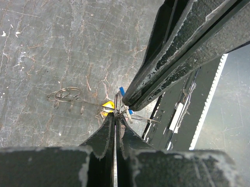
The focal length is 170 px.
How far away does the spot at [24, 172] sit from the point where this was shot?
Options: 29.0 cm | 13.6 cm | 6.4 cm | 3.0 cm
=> 3.0 cm
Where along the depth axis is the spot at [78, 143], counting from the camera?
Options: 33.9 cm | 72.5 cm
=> 33.9 cm
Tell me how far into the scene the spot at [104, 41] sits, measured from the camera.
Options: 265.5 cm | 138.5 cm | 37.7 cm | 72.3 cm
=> 37.7 cm
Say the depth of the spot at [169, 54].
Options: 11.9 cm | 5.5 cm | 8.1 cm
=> 8.1 cm
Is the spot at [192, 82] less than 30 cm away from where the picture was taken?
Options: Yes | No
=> No
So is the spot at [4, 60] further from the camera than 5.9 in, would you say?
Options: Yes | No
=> Yes
